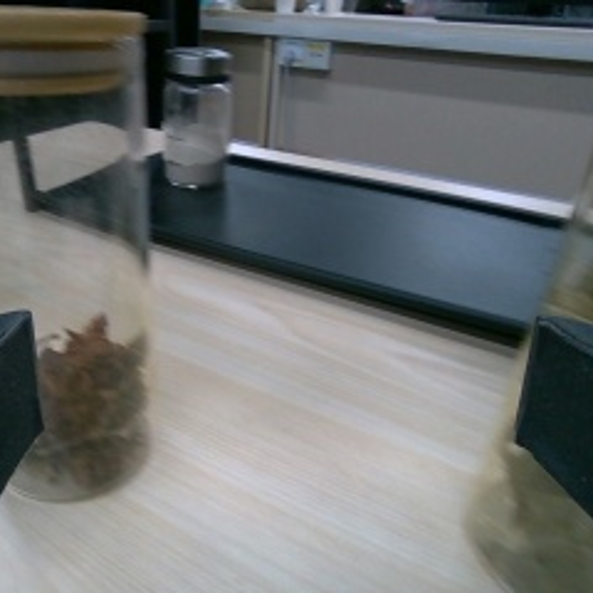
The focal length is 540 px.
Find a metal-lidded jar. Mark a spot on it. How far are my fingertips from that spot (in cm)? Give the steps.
Where the fingertips would meet: at (269, 328), depth ~ 11.2 cm
Metal-lidded jar: at (196, 117), depth ~ 44.2 cm
Ahead = object depth - fingertip depth = 44.2 - 11.2 = 33.0 cm
Right of the fingertips ~ -3.4 cm
Down from the fingertips ~ -15.4 cm
Total distance = sqrt(ahead**2 + right**2 + down**2) = sqrt(33.0**2 + (-3.4)**2 + (-15.4)**2) = 36.6 cm
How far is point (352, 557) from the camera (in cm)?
17.8
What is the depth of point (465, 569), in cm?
17.5
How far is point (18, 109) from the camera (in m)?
0.127
